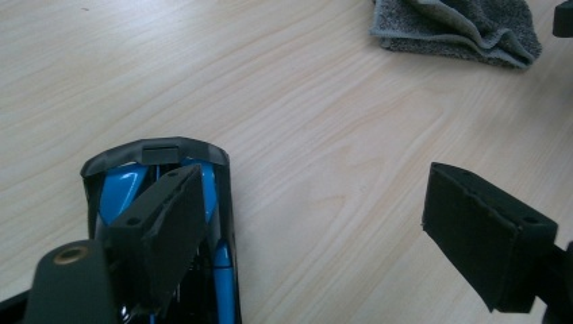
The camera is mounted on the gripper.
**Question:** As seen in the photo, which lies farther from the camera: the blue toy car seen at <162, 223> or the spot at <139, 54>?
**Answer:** spot at <139, 54>

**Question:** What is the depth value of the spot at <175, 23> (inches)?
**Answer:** 9

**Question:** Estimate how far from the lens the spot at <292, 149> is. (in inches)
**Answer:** 8

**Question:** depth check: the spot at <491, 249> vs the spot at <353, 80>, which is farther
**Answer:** spot at <353, 80>

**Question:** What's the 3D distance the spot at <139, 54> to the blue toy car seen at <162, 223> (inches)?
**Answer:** 7

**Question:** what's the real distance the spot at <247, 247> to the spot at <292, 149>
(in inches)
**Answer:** 3

